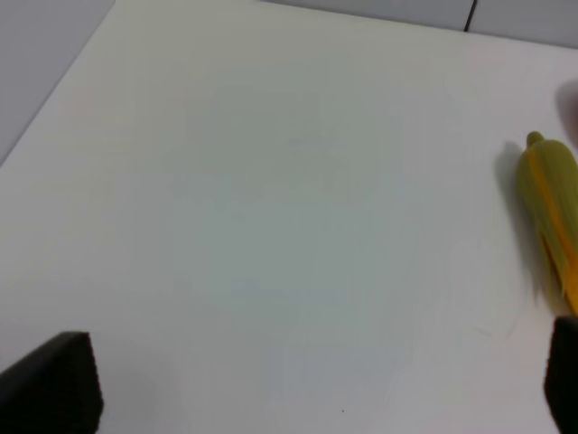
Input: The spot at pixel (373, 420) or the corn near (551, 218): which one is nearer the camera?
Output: the spot at pixel (373, 420)
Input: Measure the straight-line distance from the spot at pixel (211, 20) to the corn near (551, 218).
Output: around 38.7 centimetres
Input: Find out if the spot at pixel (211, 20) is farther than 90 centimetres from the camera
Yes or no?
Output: no
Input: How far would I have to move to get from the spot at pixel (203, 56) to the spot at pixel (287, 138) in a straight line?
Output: around 13.7 centimetres
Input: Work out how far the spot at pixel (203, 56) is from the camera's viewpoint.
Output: around 53.9 centimetres
